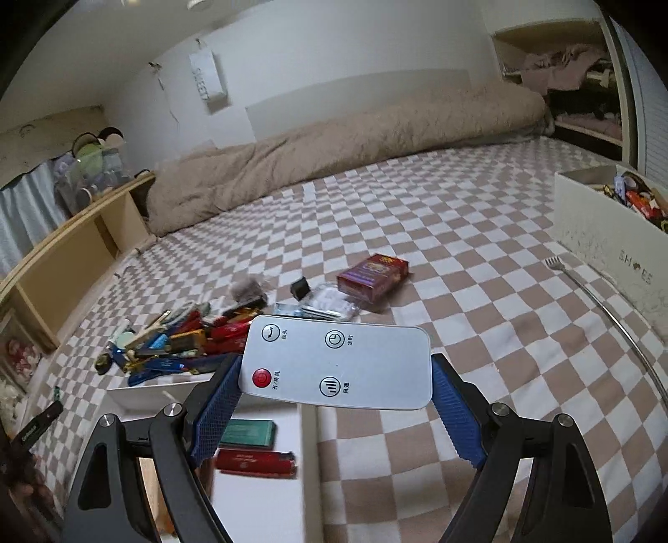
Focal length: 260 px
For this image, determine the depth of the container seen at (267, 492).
approximately 157 mm
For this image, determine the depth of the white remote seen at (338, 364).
approximately 103 mm
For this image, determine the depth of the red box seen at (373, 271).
approximately 322 mm
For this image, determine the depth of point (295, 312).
approximately 334 mm
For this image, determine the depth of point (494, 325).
approximately 236 mm
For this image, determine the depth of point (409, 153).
approximately 844 mm
